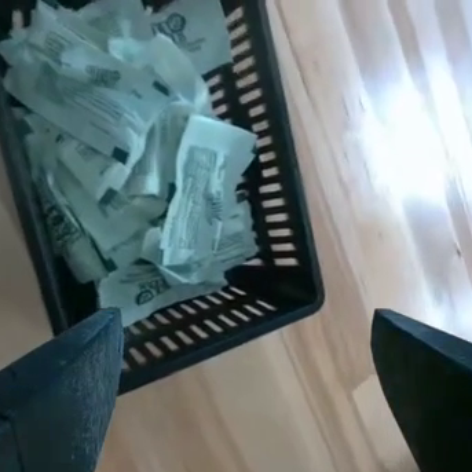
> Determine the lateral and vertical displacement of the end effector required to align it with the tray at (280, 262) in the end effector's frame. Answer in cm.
2.1 centimetres right; 2.4 centimetres down
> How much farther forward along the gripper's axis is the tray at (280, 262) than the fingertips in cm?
9.7 centimetres
